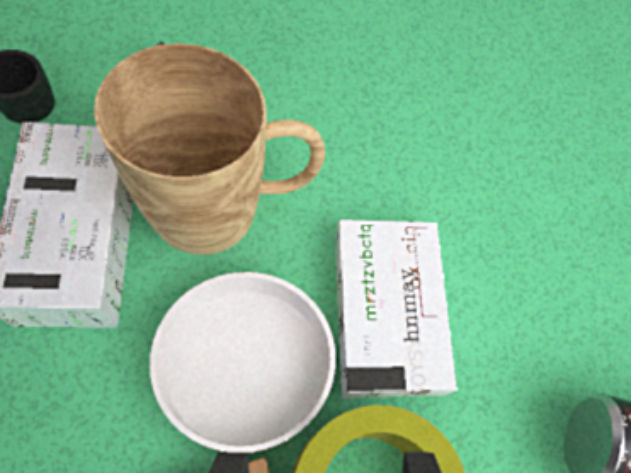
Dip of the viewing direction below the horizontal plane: 64°
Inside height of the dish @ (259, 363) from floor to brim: 1 inch
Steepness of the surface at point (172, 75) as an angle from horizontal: 89°
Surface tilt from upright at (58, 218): 90°
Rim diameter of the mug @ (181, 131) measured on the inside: 4 inches
